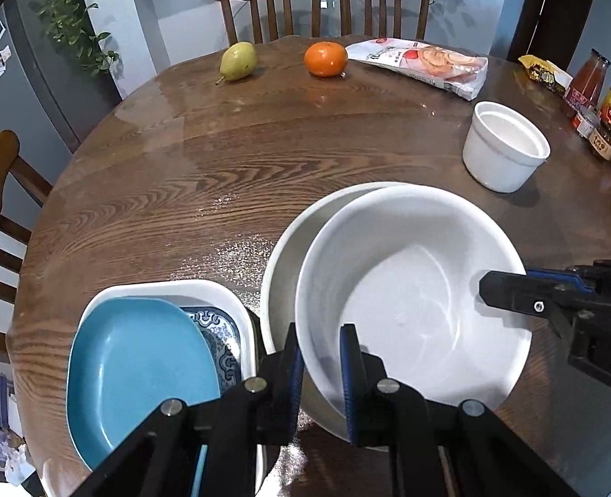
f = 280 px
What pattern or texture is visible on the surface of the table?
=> The brown tabletop displays a wood grain pattern.
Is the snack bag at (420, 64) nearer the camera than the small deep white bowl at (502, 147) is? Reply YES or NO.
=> NO
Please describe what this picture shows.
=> The picture shows black robotic grippers around a white bowl on a brown wooden table, along with other dishes, a pear, an orange fruit, food packages and condiment containers.
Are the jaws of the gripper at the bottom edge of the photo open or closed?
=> They are open.
